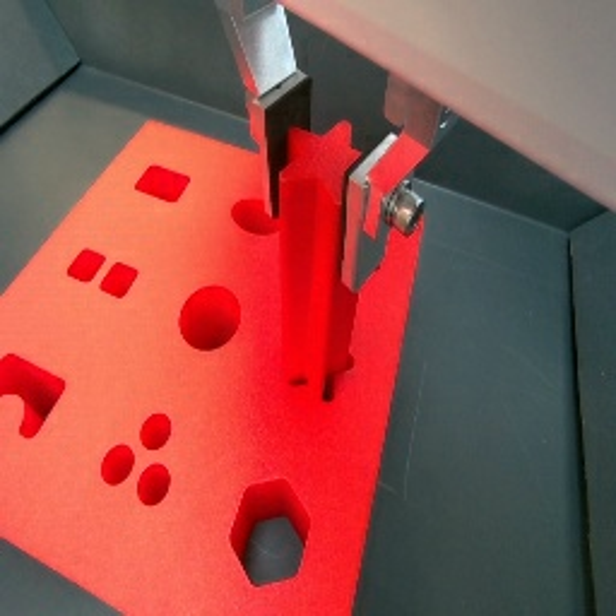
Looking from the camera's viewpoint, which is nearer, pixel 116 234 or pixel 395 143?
pixel 395 143

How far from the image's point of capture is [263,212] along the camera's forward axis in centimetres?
27.1

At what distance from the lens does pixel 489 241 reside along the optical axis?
0.322 m

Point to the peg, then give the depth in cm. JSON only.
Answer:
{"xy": [314, 265], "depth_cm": 14.3}

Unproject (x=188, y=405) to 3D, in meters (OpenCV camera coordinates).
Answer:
(-0.057, 0.037, 0.191)

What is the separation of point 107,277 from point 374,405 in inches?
6.65

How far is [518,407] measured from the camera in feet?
0.820

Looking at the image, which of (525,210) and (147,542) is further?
(525,210)

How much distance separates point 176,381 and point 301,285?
0.290ft

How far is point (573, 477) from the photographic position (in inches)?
9.03

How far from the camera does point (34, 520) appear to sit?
0.163 metres

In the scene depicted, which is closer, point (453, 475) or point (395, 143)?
point (395, 143)

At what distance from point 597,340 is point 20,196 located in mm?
467

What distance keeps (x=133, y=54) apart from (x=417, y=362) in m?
0.377

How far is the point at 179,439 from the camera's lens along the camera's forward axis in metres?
0.183

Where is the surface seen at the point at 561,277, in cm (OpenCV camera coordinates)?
(21.4, -1.8, 30.5)

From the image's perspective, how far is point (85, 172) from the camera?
34.9cm

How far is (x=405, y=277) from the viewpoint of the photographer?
235mm
